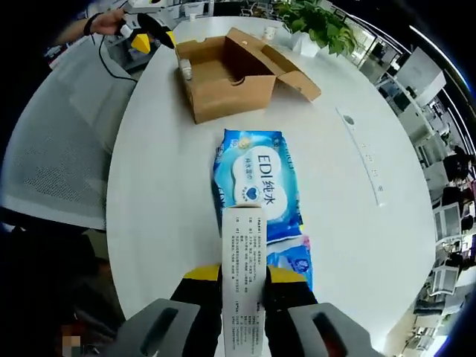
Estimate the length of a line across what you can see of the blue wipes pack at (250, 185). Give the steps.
Real size ≈ 11.3 cm
Edge pixels: (217, 190), (295, 179)
Apparent size = √((295 − 217)² + (190 − 179)²) = 79 px
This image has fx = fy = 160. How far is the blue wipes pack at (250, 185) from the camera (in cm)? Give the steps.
Depth = focal length × real size ÷ apparent size = 160 × 11.3 ÷ 79 = 22.9 cm
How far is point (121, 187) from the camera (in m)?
0.22
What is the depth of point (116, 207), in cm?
20.6
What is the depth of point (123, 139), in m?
0.25
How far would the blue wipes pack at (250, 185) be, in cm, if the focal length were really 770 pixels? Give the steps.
Depth = focal length × real size ÷ apparent size = 770 × 11.3 ÷ 79 = 110.1 cm
